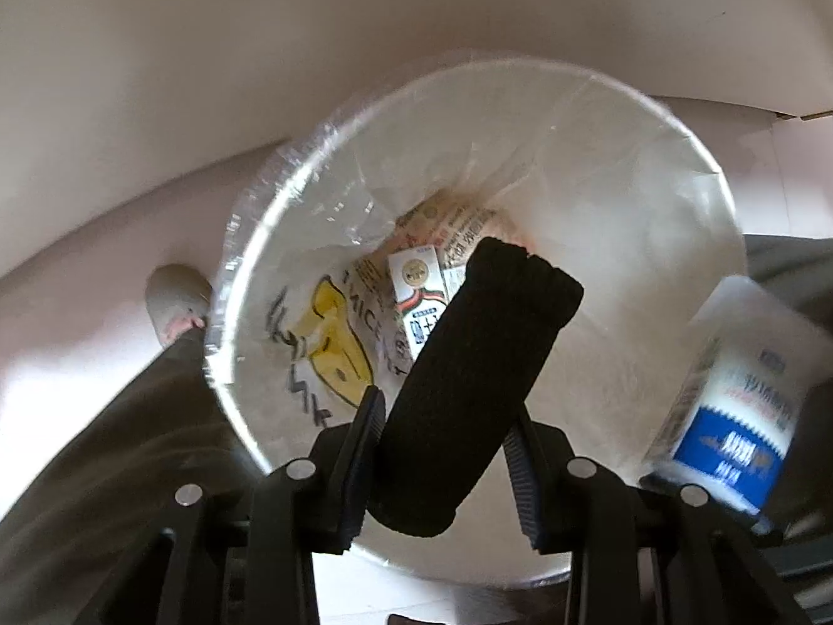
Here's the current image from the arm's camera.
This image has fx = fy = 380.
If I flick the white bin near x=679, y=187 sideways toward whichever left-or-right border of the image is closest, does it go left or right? right
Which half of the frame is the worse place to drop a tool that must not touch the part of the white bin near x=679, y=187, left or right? right
